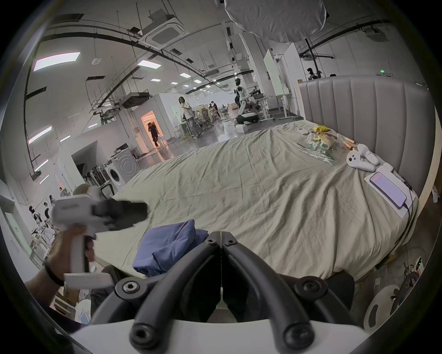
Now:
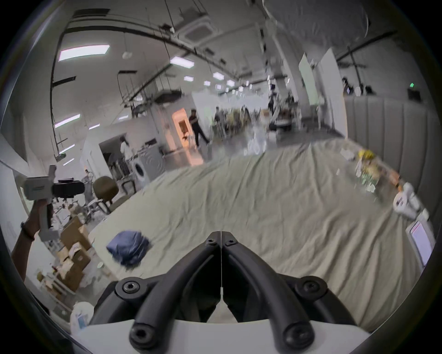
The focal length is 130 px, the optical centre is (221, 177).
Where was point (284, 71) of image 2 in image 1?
[250, 66]
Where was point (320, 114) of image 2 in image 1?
[285, 103]
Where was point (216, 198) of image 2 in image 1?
[187, 180]
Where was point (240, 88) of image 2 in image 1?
[207, 85]
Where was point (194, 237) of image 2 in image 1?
[170, 211]
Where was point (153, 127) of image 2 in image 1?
[123, 131]
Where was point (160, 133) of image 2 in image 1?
[131, 137]
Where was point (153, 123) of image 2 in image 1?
[123, 128]
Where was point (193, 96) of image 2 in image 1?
[160, 97]
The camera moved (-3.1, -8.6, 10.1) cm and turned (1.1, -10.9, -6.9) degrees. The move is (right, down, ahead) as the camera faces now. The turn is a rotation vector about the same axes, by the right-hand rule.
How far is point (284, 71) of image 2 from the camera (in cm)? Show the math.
In image 1: (250, 66)
Lens distortion: too large to triangulate
Estimated depth ≈ 487.8 cm
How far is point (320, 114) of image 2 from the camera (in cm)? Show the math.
In image 1: (285, 103)
Lens distortion: too large to triangulate
Estimated depth ≈ 293.6 cm
